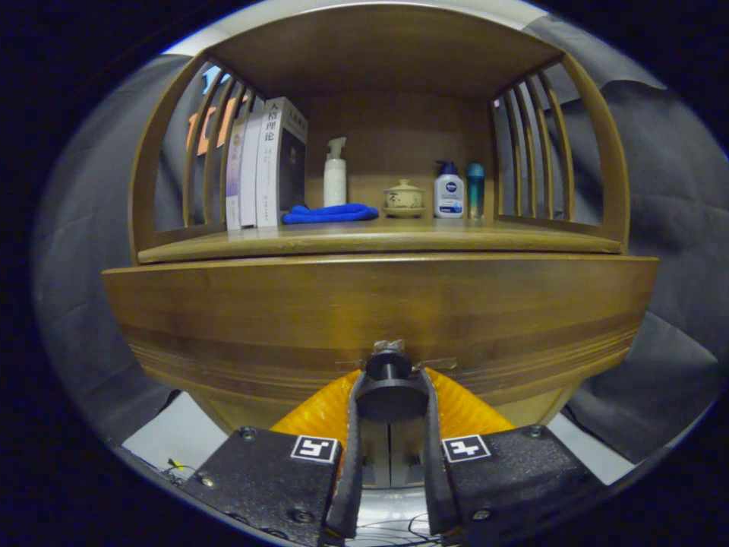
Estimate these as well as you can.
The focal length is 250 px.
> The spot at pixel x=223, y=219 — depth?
13.6 inches
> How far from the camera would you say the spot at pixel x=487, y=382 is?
6.0 inches
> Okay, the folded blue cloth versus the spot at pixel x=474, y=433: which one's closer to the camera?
the spot at pixel x=474, y=433
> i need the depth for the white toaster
not found
